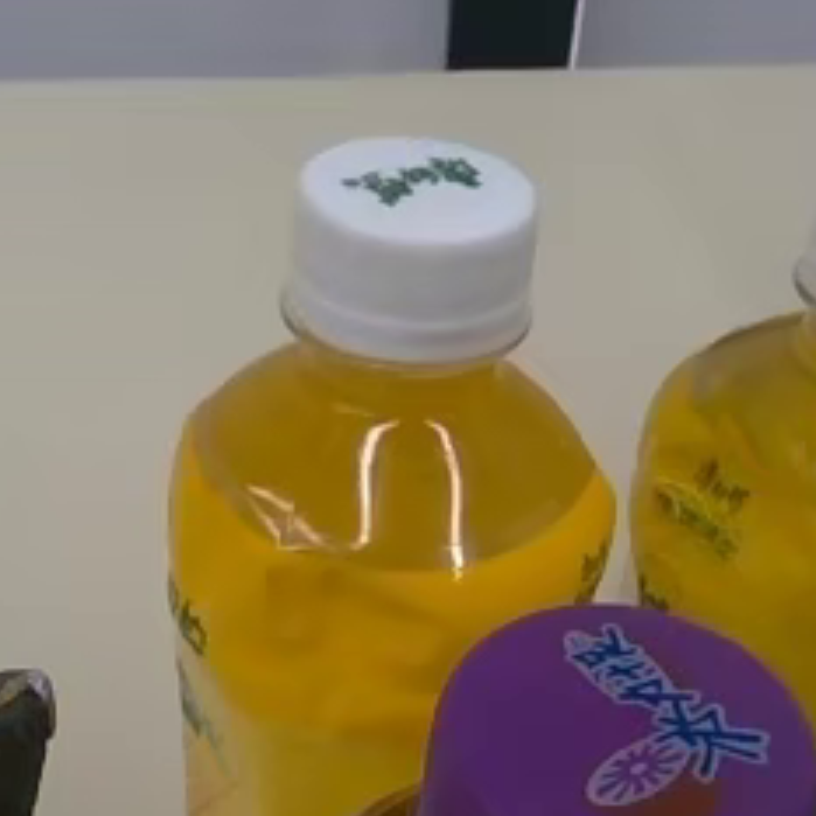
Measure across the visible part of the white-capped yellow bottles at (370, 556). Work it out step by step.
Actual size ≈ 5.8 cm
Opposite edges: (169, 556), (607, 556)
Size in the image = 607 - 169 = 438 px
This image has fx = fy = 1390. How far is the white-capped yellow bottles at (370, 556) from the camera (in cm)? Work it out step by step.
Distance from the camera = focal length · actual size / size in the image = 1390 · 5.8 / 438 = 18.4 cm
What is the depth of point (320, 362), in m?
0.170
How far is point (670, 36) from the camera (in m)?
0.766
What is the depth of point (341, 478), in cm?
17.1
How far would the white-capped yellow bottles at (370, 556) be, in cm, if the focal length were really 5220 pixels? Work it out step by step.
Distance from the camera = focal length · actual size / size in the image = 5220 · 5.8 / 438 = 69.1 cm
